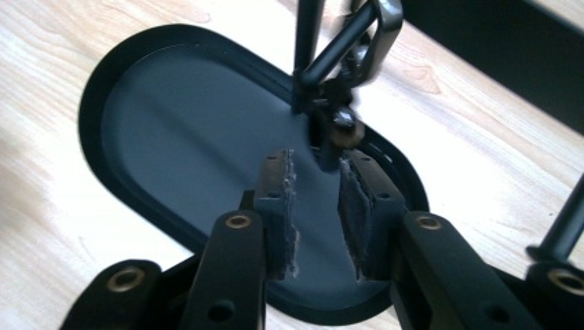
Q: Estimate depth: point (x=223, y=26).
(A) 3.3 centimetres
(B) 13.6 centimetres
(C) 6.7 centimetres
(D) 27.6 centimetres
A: (D)
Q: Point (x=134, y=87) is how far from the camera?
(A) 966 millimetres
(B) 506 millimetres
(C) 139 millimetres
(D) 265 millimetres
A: (D)
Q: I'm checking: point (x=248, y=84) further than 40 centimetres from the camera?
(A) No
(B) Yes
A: (A)
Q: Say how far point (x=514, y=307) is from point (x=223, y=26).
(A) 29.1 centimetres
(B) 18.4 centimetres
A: (A)
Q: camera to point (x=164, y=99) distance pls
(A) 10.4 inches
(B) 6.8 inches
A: (A)
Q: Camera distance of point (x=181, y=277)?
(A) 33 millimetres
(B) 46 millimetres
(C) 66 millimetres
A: (C)
